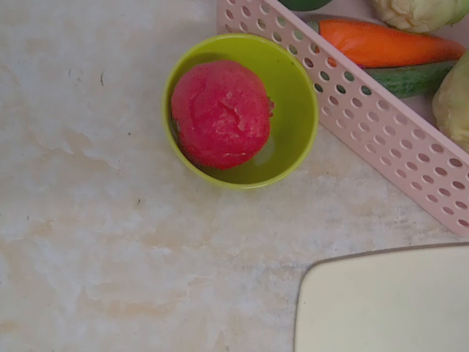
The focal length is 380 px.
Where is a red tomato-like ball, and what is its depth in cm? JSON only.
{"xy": [221, 107], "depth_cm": 24.6}
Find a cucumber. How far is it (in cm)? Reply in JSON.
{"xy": [410, 81], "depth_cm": 30.9}
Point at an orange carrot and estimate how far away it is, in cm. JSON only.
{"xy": [376, 46], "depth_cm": 30.3}
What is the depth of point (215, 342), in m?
0.283
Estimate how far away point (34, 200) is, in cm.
29.6
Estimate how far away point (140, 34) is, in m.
0.329
